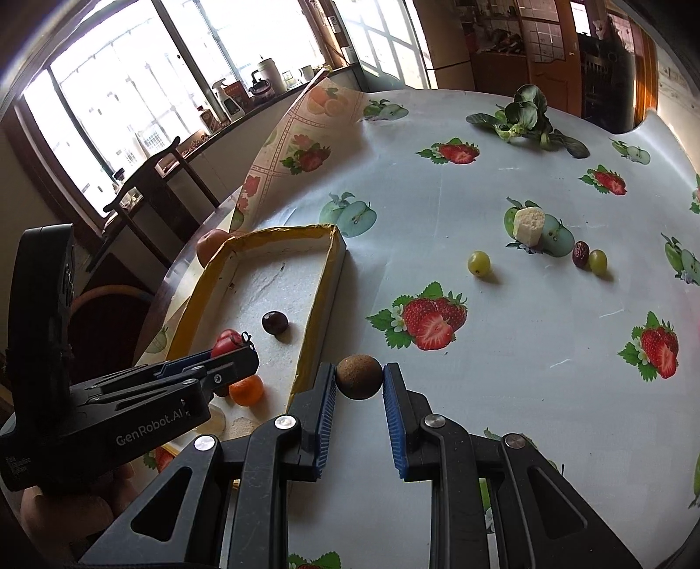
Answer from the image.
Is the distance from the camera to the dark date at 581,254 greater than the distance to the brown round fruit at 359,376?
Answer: yes
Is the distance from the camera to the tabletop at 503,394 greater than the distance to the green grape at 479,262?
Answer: no
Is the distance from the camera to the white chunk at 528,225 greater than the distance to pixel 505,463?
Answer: yes
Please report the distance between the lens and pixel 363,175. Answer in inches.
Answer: Close to 15 in.
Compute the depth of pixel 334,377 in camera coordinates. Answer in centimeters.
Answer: I'd say 11 cm.
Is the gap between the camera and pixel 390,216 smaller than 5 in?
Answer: no
